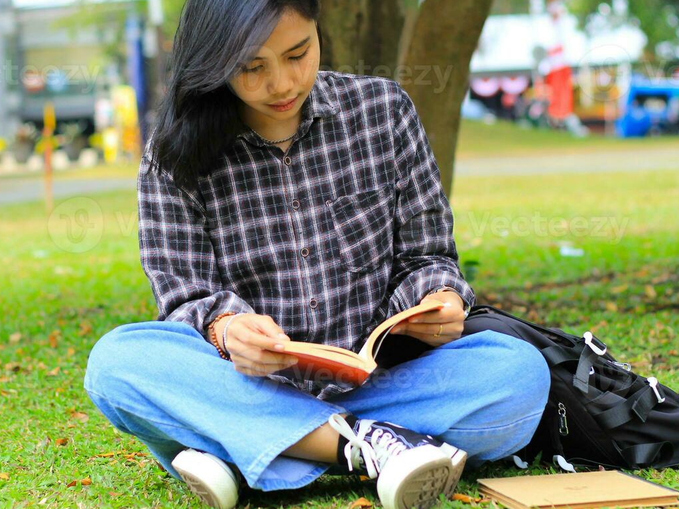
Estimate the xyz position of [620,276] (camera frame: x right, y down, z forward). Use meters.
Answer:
(1.65, 0.13, 6.42)

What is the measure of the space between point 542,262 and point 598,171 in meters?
9.87

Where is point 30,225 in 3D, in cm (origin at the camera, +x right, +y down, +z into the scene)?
(-330, -31, 1141)

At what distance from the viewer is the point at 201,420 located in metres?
2.50

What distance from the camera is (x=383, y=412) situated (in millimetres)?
2666

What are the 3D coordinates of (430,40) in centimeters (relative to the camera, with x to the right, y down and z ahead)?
(43, -103, 517)

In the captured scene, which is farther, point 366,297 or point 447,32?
point 447,32

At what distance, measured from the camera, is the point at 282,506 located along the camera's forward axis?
2.58 m

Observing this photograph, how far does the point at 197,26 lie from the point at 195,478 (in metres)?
1.05

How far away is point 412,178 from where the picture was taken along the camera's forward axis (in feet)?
9.23

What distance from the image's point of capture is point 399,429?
2.48 meters

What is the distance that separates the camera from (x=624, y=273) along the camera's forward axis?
6.54 m

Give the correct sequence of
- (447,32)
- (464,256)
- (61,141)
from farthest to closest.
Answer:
(61,141) → (464,256) → (447,32)

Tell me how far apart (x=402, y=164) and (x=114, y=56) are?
98.4 feet

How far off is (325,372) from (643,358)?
225 cm

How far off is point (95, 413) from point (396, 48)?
2511 millimetres

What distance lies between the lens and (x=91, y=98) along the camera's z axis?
127 ft

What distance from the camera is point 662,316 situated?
513 cm

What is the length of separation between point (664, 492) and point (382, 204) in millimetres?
966

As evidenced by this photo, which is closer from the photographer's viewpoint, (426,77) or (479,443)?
(479,443)

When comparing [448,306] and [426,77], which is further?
[426,77]

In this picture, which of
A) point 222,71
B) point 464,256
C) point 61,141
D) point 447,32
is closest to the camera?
point 222,71

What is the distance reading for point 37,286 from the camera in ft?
23.1
